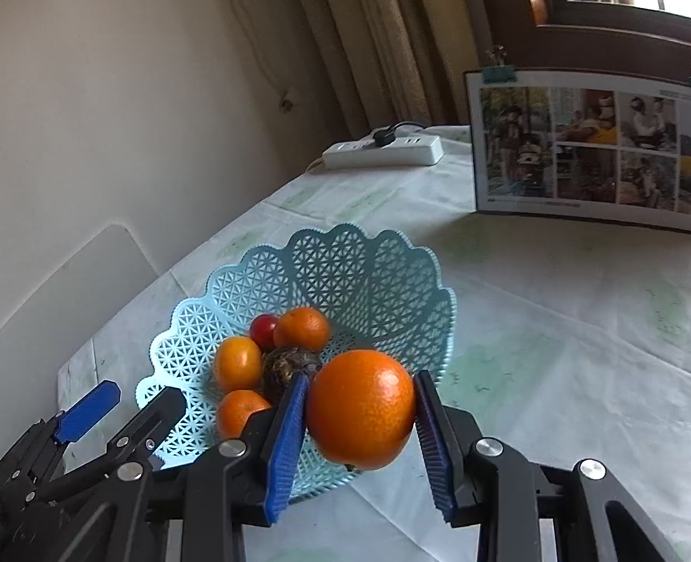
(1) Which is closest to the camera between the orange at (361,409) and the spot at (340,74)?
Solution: the orange at (361,409)
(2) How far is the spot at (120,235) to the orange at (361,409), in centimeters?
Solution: 73.1 centimeters
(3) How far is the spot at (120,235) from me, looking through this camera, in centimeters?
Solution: 62.9 centimeters
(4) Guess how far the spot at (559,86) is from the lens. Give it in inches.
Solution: 9.3 inches
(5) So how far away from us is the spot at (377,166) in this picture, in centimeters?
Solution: 49.2 centimeters
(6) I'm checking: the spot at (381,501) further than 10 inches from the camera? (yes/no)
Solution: no
